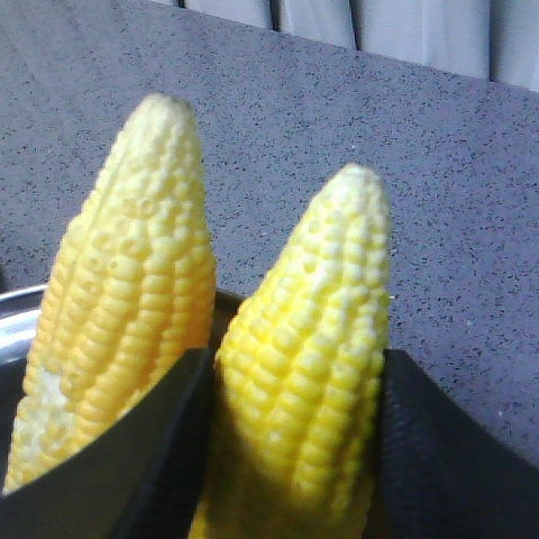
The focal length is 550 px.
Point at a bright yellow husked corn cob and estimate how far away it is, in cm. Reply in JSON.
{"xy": [129, 298], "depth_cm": 11.2}
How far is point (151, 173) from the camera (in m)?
0.11
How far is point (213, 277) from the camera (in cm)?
12.6
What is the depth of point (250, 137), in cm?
43.4
